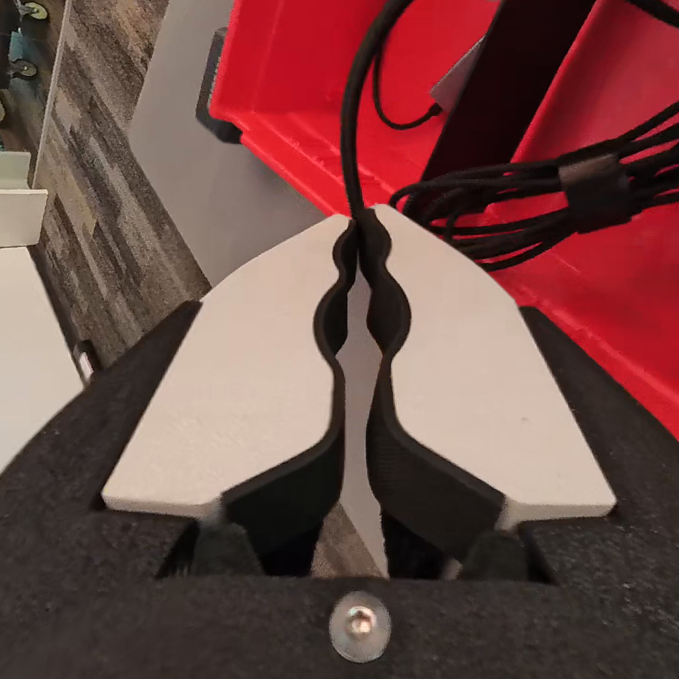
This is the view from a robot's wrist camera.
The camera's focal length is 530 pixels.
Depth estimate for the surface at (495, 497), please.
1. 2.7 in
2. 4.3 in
1

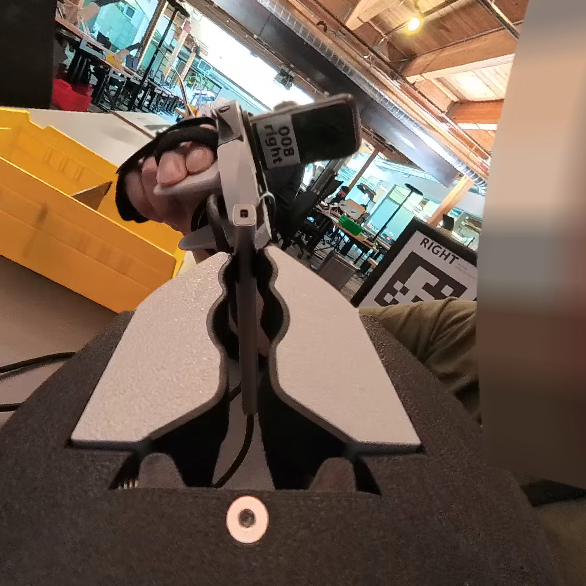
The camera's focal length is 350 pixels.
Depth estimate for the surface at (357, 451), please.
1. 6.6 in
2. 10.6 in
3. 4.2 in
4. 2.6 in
4

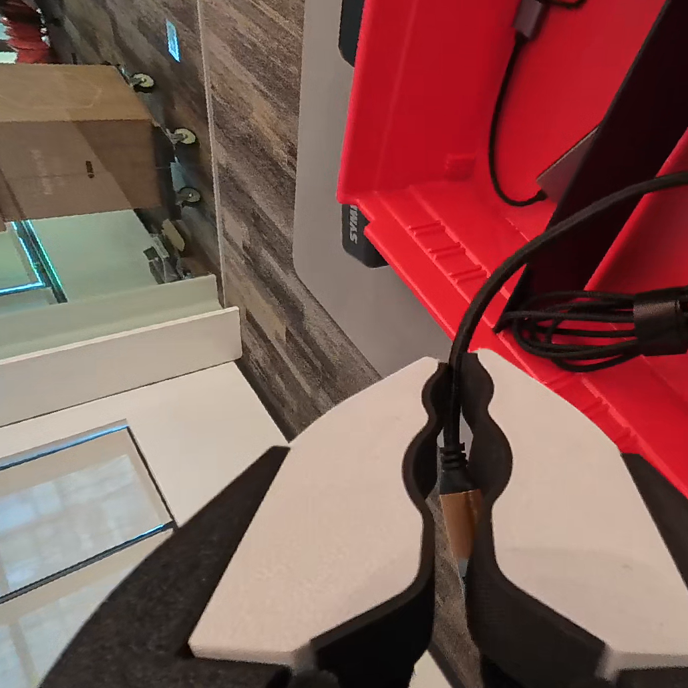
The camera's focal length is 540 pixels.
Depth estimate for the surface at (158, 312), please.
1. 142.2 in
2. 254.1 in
1

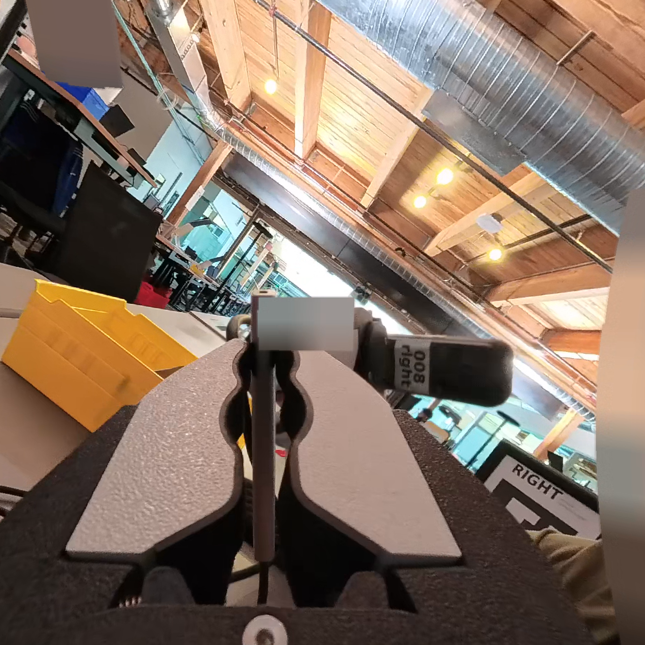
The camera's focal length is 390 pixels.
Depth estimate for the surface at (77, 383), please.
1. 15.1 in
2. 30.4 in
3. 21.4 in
1

